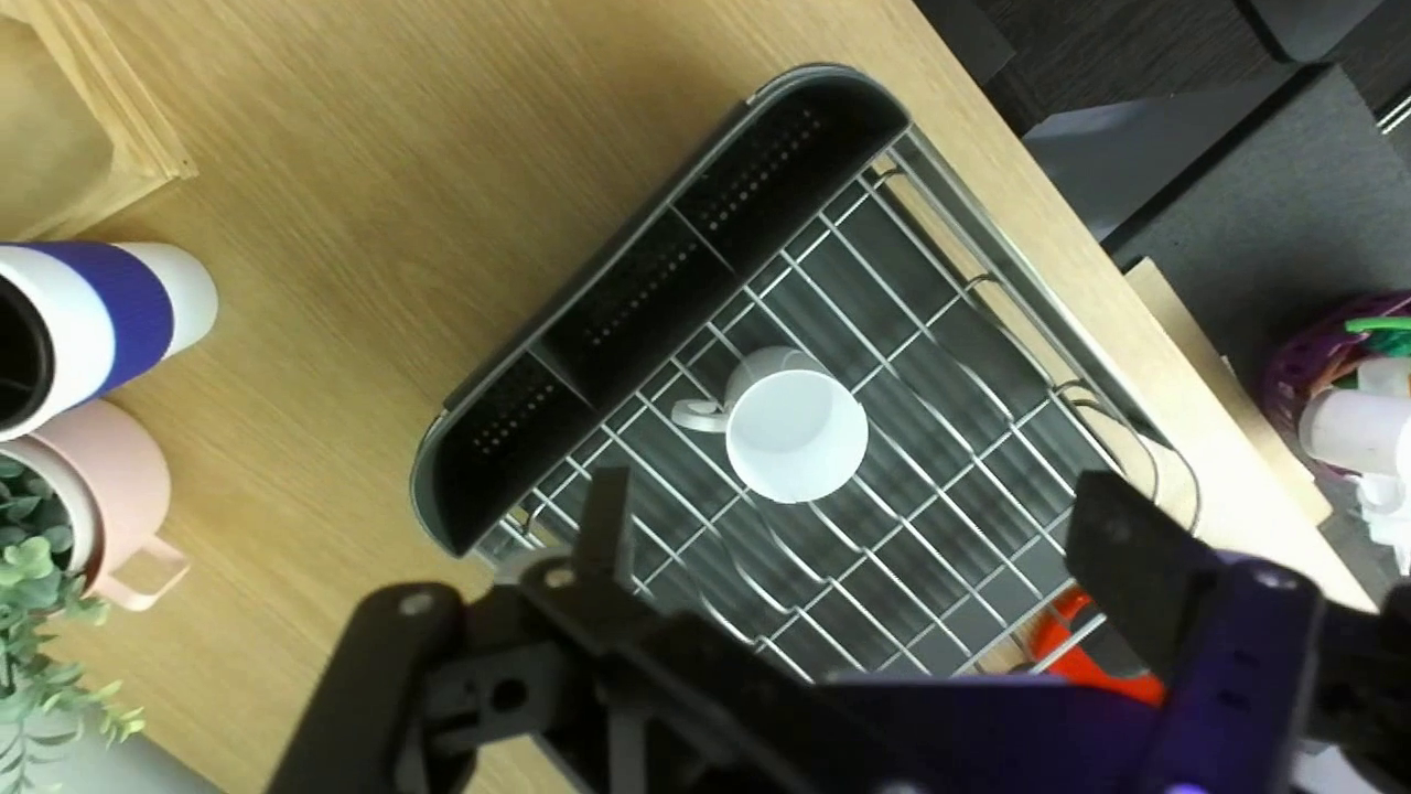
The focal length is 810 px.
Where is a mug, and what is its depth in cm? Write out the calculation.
Position in the image: (795, 436)
Edges: (741, 480), (834, 378)
Apparent size = √((834 − 741)² + (480 − 378)²) = 138 px
Real size ≈ 7.3 cm
Distance = focal length × real size / apparent size = 810 × 7.3 / 138 = 42.8 cm
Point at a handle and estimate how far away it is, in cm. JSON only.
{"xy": [690, 415], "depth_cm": 43.2}
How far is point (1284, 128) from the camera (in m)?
0.740
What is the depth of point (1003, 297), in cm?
49.6
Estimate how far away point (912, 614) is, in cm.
56.6
